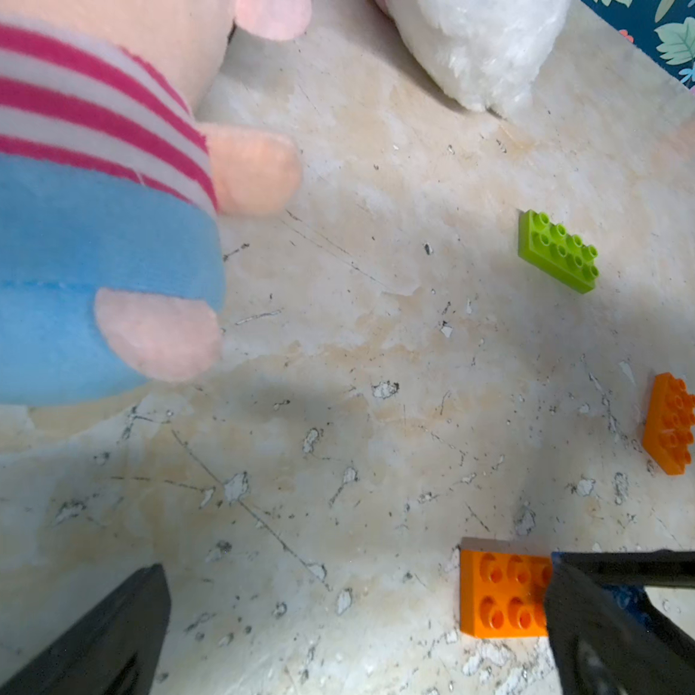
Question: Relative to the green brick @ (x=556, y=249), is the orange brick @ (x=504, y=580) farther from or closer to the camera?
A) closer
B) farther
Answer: A) closer

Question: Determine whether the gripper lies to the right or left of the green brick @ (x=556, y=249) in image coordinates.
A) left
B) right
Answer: A) left

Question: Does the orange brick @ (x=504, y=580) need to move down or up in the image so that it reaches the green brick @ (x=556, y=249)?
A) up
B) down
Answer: A) up

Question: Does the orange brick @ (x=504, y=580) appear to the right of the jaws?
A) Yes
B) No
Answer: A) Yes

